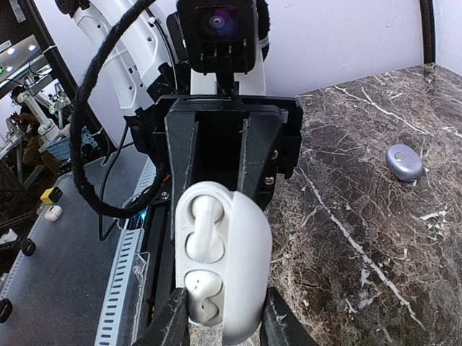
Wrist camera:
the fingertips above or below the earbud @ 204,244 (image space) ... Below.
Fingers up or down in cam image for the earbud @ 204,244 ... Up.
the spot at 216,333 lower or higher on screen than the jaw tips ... Lower.
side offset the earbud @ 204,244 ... Left by 8 mm.
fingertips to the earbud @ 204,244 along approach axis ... 8 mm.
